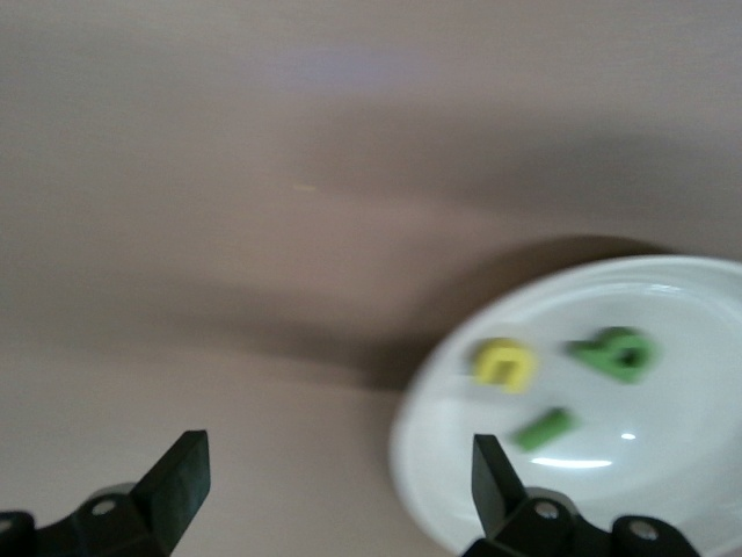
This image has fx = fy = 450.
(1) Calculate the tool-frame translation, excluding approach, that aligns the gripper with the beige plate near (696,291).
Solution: Right: 143 millimetres, then up: 53 millimetres
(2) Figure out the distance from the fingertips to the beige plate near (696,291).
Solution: Approx. 154 millimetres
